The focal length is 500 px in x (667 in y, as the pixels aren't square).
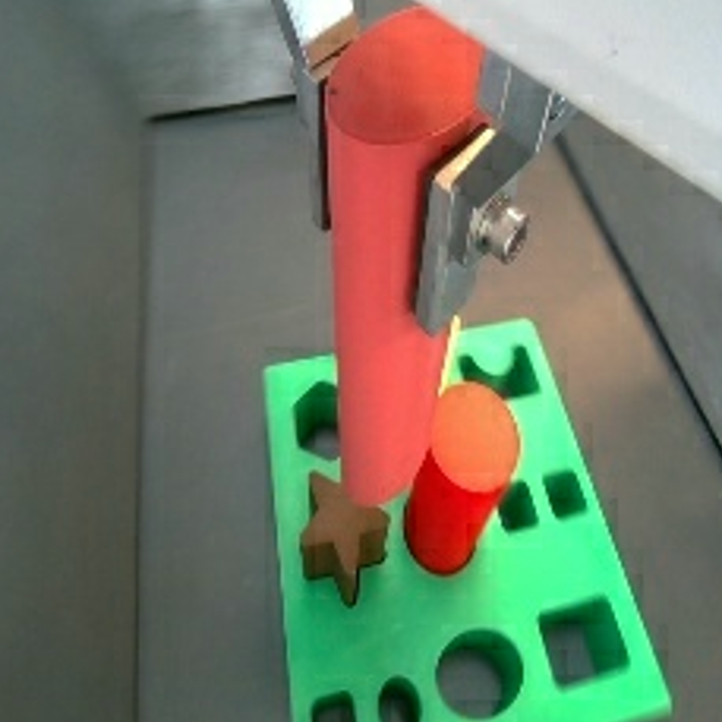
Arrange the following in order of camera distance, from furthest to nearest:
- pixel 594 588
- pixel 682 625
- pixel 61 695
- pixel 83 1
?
pixel 83 1 → pixel 682 625 → pixel 594 588 → pixel 61 695

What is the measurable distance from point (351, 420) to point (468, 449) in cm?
8.3

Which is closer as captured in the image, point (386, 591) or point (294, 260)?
point (386, 591)

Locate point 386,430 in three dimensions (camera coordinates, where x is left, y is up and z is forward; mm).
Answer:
(-10, -21, 201)

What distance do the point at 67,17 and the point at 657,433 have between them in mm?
683

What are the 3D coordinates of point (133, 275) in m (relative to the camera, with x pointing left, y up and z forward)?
(0.219, 0.062, 0.471)

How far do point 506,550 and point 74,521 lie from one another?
0.300 metres

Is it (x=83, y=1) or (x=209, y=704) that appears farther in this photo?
(x=83, y=1)

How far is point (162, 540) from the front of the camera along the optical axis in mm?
382

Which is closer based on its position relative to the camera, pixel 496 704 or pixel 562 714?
pixel 562 714

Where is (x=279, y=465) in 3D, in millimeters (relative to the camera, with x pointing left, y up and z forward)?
(60, -57, 360)

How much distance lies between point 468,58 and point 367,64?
0.028 m

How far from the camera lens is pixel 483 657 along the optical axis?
0.352m

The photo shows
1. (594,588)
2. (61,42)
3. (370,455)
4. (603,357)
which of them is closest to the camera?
(370,455)

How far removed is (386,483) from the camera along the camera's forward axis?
0.735ft

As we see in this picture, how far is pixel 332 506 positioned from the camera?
296 millimetres

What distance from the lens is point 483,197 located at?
119 mm

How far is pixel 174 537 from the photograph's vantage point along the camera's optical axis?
383 millimetres

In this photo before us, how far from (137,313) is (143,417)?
79 mm

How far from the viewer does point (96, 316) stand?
0.420 meters

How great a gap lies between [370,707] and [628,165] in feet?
1.636

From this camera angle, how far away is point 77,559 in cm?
33.4

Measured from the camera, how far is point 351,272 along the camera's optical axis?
0.155 m
